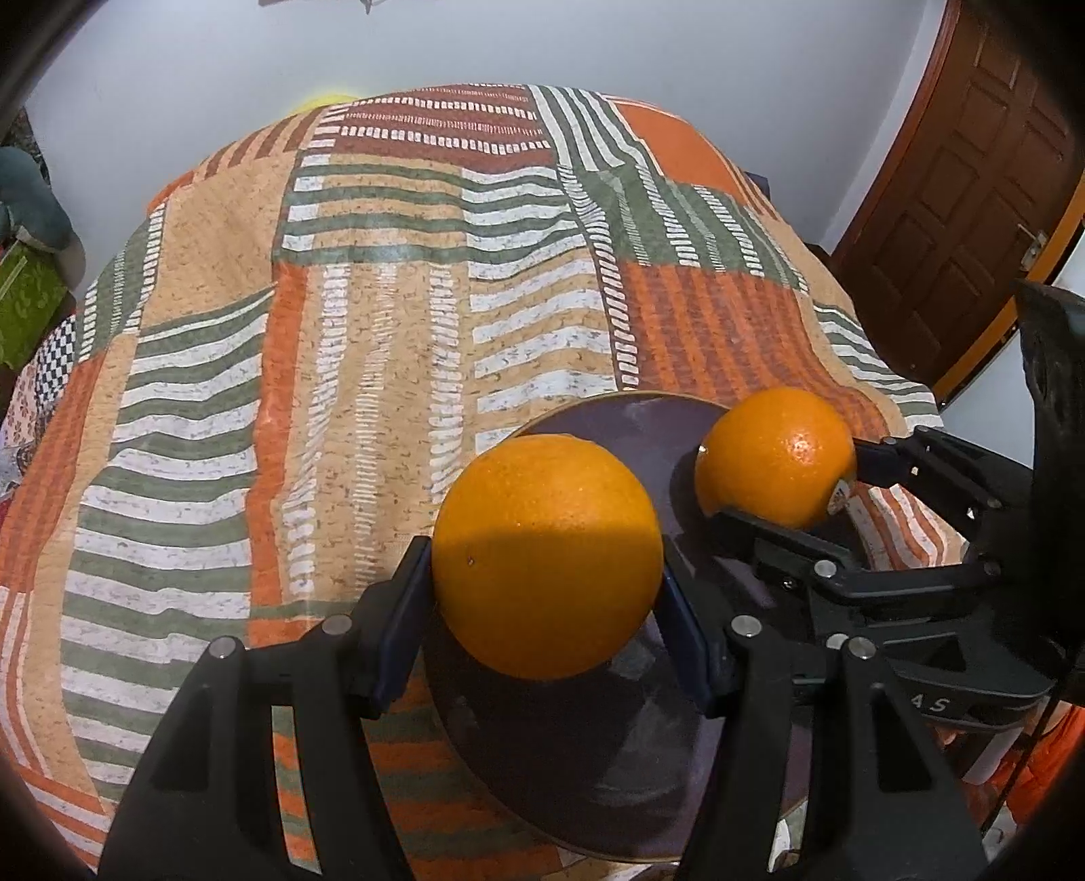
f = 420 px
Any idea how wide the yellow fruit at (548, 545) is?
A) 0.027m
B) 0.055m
B)
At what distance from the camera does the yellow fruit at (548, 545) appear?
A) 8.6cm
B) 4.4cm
A)
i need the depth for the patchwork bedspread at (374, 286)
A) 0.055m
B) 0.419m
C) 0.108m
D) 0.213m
D)
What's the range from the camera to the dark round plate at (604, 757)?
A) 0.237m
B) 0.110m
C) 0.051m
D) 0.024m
B)
